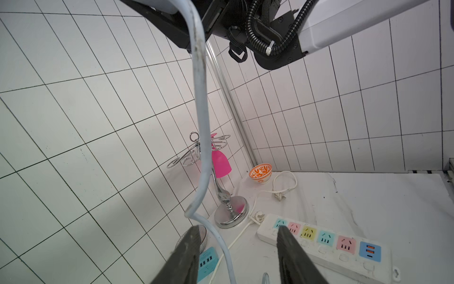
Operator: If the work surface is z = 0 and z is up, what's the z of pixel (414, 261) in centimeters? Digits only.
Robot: 0.0
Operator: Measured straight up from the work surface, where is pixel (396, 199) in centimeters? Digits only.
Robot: 0.0
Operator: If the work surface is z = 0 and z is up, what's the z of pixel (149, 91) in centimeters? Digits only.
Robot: 51.5
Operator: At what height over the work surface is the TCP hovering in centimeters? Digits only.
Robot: 33.1
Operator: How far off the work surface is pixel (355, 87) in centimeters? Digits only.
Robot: 25.7
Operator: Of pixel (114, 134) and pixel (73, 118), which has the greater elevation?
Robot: pixel (73, 118)
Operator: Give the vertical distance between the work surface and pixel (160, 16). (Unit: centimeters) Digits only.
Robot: 49.3
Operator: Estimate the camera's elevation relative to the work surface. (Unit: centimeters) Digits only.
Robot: 40.2
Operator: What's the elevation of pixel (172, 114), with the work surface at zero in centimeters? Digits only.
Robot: 41.4
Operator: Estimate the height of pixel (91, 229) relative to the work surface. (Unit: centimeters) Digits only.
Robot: 23.6
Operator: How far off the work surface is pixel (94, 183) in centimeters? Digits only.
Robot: 33.4
